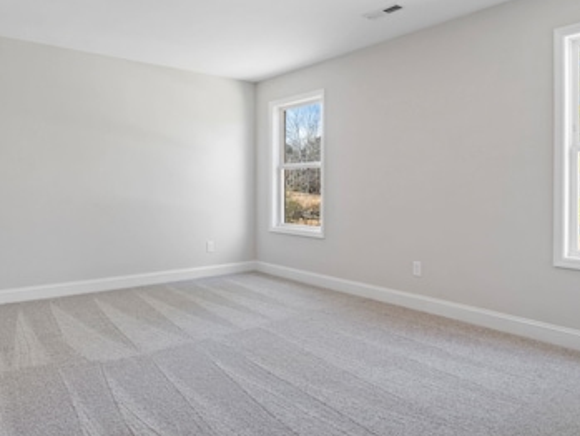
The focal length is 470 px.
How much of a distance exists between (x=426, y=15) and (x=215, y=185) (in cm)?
309

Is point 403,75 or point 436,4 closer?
point 436,4

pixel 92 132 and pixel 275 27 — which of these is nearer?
pixel 275 27

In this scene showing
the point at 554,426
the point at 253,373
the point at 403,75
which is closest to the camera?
the point at 554,426

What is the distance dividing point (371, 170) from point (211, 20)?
2.02 meters

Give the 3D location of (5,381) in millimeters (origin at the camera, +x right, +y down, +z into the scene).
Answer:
(-1582, 903, 2657)

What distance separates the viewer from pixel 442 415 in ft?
7.68

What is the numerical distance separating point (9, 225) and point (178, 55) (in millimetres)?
2327

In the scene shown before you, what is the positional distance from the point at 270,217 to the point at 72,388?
357 centimetres

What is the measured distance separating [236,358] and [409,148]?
2396mm

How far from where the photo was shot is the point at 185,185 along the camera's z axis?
546cm

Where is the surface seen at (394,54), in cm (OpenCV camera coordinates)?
(98, -154, 432)

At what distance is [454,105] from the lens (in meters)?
3.85

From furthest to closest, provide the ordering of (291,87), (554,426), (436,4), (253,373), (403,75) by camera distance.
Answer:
(291,87) > (403,75) > (436,4) > (253,373) > (554,426)

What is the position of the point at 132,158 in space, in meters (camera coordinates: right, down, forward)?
(-1.71, -0.65, 5.03)

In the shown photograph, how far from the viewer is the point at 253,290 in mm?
4930

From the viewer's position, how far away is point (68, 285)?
4654 mm

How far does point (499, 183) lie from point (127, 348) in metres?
2.94

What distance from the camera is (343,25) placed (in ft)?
13.0

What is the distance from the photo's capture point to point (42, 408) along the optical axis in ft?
7.71

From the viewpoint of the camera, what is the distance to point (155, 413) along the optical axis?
7.61 feet

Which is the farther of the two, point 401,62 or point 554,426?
point 401,62

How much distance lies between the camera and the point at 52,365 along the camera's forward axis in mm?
2904
